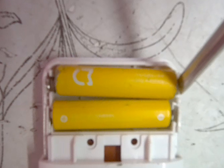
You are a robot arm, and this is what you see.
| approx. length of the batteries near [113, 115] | 43 millimetres |
